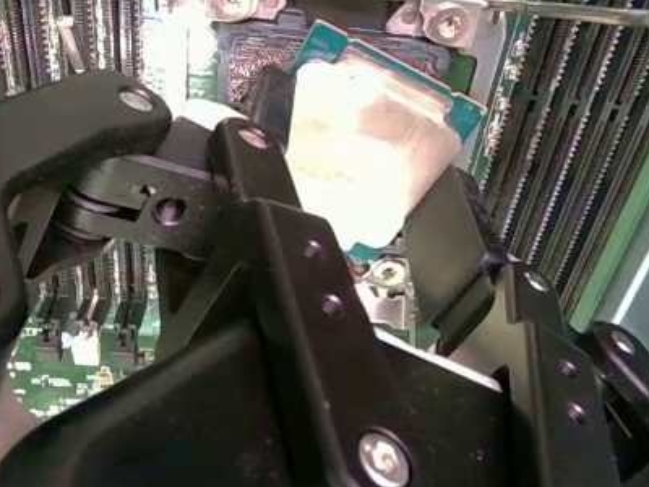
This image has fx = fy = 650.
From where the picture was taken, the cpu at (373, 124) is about 14.5 centimeters away.
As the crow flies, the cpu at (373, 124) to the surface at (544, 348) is 6.7 centimeters.
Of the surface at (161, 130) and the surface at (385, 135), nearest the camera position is the surface at (161, 130).
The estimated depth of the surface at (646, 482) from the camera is 9.9 centimeters.
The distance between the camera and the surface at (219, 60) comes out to 14.1 centimeters.
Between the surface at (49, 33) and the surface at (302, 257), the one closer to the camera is the surface at (302, 257).
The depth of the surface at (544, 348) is 9.7 centimeters.
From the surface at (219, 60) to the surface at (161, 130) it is 4.4 centimeters.
